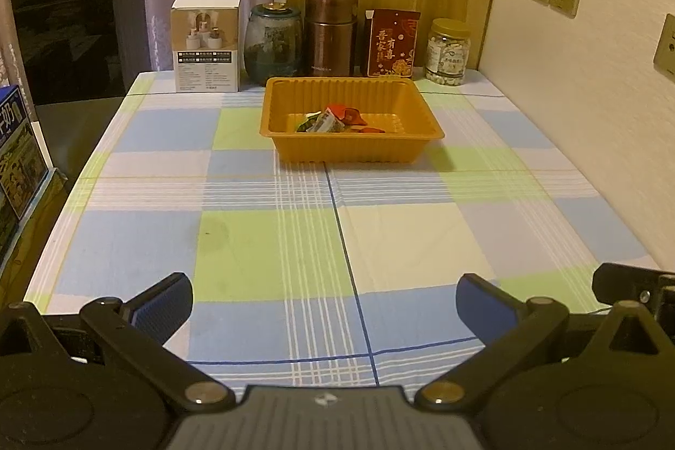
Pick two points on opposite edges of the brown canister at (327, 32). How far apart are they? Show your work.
Actual span ≈ 10.7 cm
Endpoints: (305, 32), (356, 33)
Span in the image = √((356 - 305)² + (33 - 32)²) = 51 px
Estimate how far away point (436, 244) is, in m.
0.496
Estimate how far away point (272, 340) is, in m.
0.377
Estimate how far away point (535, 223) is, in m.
0.534
